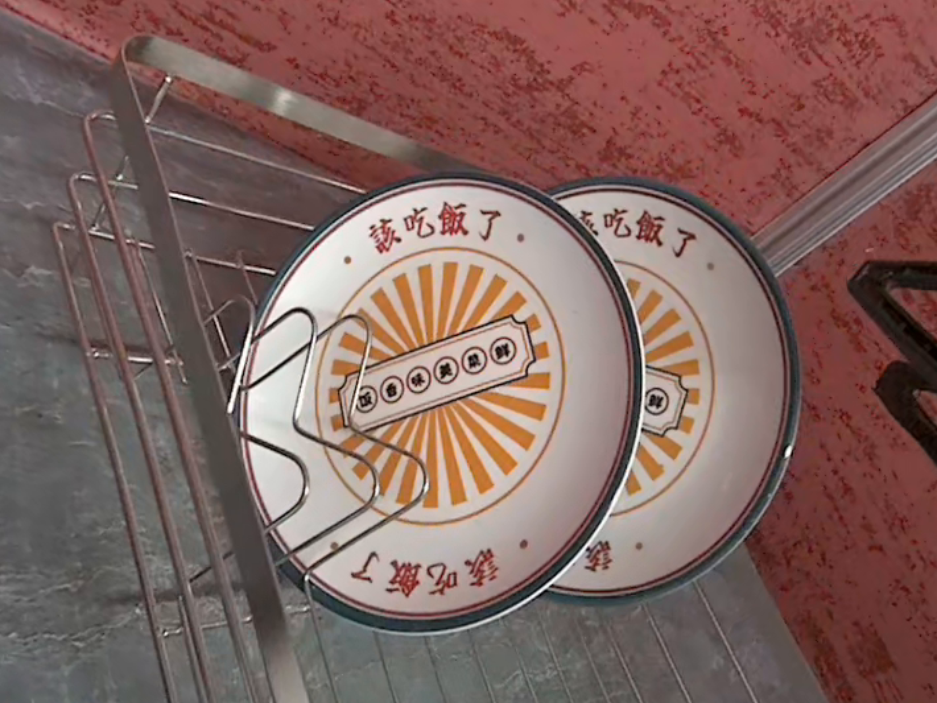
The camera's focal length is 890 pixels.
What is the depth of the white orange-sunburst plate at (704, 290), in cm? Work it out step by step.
Actual size ≈ 17.7 cm
Edge pixels: (676, 587), (678, 189)
Size in the image = √((678 − 676)² + (587 − 189)²) = 398 px
Depth = focal length × actual size / size in the image = 890 × 17.7 / 398 = 39.6 cm
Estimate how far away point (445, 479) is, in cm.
36.4
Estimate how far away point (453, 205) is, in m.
0.389
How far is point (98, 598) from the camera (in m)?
0.328
